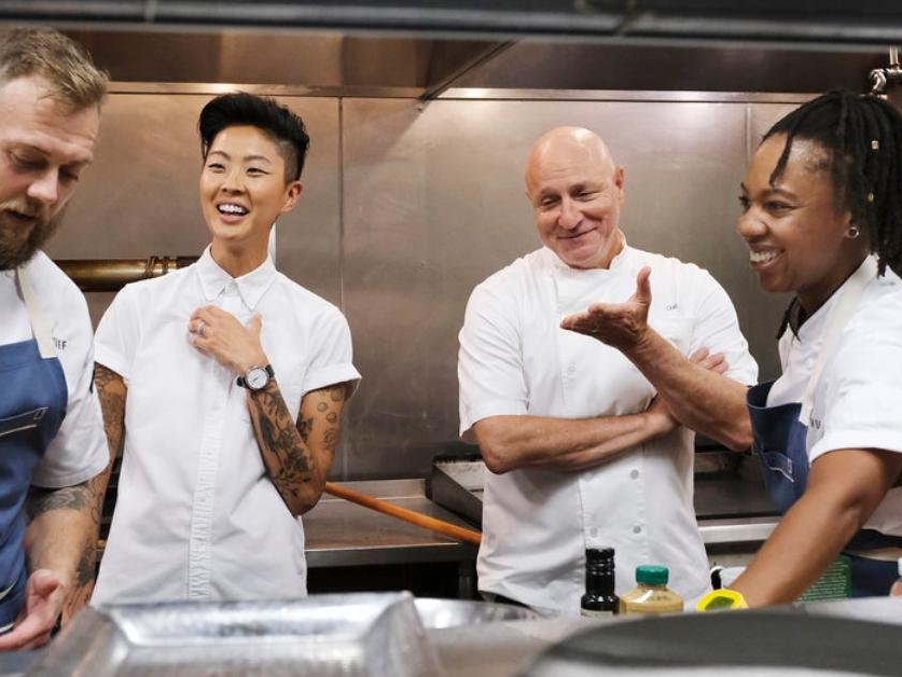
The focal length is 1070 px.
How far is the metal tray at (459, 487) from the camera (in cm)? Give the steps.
Opposite edges: (478, 458), (478, 529)
Actual size ≈ 21.4 cm
Apparent size = 529 - 458 = 71 px
Depth = focal length · actual size / apparent size = 1070 · 21.4 / 71 = 322.5 cm
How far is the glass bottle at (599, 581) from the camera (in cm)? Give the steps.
Opposite edges: (599, 547), (599, 615)
Actual size ≈ 7.9 cm
Apparent size = 615 - 547 = 68 px
Depth = focal length · actual size / apparent size = 1070 · 7.9 / 68 = 124.3 cm
